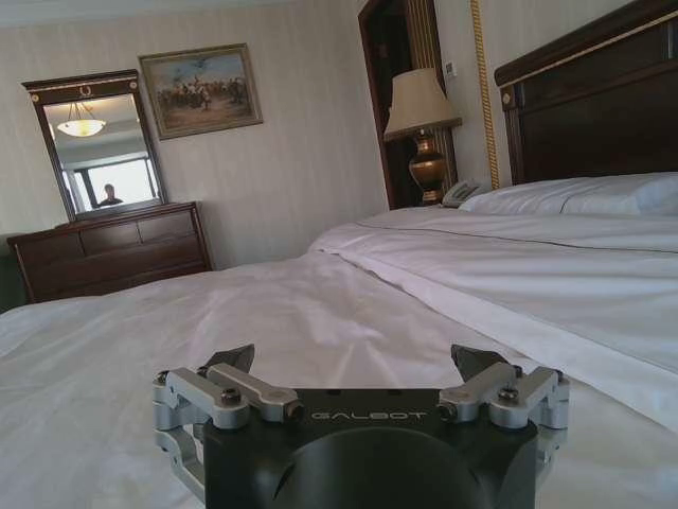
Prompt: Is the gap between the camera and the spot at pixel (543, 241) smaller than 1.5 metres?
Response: yes

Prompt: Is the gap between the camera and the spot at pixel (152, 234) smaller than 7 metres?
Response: yes

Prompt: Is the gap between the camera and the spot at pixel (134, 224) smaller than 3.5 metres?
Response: yes

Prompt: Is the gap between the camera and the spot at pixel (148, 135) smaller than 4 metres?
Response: yes

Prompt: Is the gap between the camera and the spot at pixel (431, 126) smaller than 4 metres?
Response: yes

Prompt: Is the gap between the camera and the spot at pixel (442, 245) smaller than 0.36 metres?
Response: no

